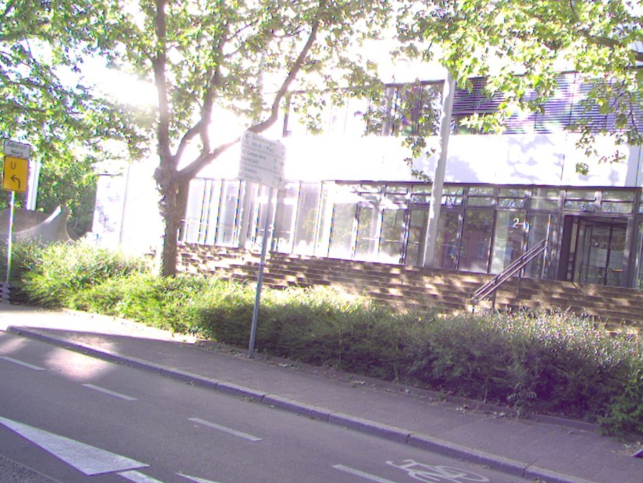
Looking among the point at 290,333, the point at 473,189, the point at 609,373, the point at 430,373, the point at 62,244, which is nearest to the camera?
the point at 609,373

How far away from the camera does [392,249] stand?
3080 centimetres

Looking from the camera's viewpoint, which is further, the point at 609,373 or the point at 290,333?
the point at 290,333

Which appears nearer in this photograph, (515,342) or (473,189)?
(515,342)

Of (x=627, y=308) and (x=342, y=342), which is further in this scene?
(x=627, y=308)

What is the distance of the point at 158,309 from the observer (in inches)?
523

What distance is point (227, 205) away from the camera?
1297 inches

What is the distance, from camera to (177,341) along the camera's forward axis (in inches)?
494

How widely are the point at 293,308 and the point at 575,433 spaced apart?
560 centimetres

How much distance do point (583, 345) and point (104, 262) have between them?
11676 mm

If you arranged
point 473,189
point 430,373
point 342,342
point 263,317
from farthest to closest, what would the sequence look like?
point 473,189 → point 263,317 → point 342,342 → point 430,373

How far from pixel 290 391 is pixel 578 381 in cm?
378

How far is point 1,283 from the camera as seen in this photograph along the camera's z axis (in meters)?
17.0

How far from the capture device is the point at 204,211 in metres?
35.2

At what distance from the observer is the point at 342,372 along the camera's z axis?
405 inches

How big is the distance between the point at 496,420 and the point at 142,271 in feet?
34.3

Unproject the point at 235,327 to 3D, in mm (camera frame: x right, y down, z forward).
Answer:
(-1459, 1465, 11974)

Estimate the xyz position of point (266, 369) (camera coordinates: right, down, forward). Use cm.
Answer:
(-82, 190, 1038)

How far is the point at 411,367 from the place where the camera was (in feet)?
31.1

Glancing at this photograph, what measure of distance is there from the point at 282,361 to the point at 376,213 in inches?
826

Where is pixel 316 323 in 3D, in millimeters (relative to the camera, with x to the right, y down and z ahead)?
(-64, 1300, 11091)

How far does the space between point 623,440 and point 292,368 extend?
527 cm

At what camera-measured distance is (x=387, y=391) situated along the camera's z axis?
9.39 metres
